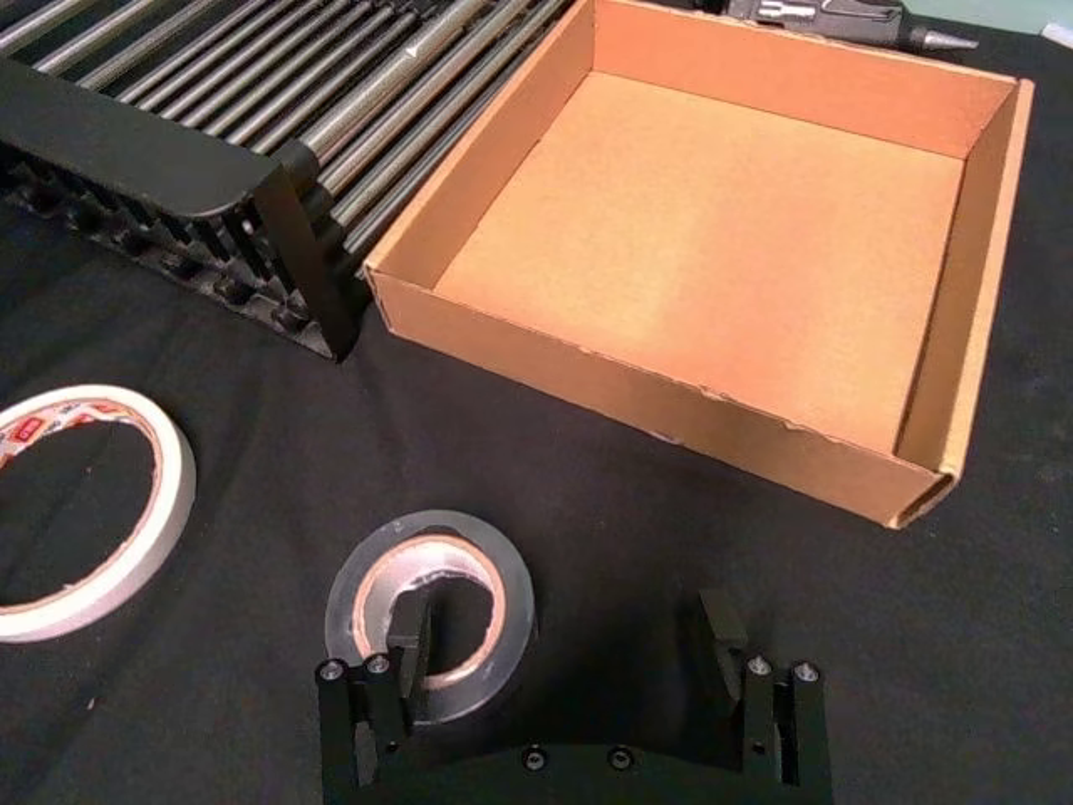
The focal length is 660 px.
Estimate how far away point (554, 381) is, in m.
0.240
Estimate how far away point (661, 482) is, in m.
0.227
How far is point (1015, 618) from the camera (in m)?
0.198
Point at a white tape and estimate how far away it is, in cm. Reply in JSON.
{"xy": [84, 602], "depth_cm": 20.8}
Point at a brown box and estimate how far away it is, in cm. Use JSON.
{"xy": [713, 230], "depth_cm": 28.8}
